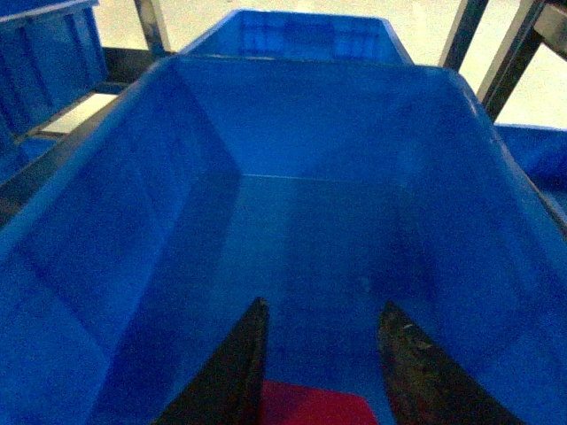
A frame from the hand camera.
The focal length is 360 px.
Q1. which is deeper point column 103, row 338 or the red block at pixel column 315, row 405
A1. point column 103, row 338

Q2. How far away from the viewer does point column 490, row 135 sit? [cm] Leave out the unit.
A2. 29.2

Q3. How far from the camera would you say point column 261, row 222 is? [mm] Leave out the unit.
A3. 443

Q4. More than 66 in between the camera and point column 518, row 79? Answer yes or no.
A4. no

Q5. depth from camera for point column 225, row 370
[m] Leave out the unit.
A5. 0.072

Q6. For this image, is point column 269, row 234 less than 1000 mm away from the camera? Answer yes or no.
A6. yes

